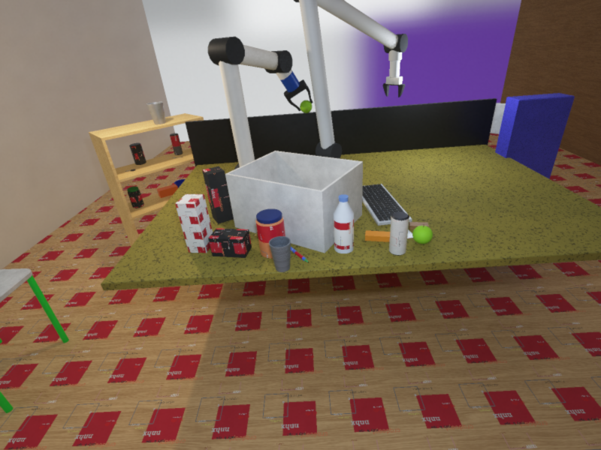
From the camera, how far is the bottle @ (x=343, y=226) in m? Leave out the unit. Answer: 1.0
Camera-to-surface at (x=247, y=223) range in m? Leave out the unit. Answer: 1.3
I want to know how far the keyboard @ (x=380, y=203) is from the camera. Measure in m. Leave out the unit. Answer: 1.4
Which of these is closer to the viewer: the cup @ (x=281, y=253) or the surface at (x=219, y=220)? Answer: cup @ (x=281, y=253)
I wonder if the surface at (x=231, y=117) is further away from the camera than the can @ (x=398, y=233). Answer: yes
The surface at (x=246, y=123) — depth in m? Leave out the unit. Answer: 1.4
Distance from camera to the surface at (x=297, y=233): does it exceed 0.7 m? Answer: yes
